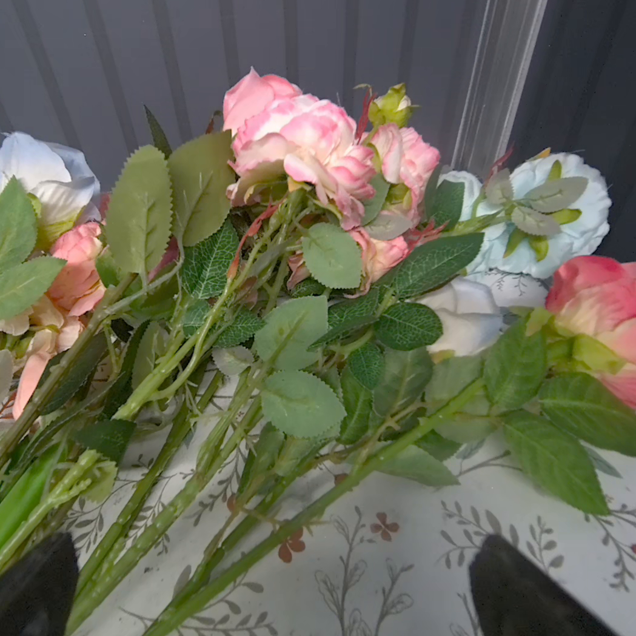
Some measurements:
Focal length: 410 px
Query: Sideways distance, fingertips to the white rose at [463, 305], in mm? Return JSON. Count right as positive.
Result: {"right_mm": 102}
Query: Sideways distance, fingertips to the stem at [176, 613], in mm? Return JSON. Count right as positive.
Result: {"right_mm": -36}
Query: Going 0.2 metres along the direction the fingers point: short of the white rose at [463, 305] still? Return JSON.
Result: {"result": false}
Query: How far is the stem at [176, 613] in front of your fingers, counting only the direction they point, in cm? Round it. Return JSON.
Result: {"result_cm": 3}
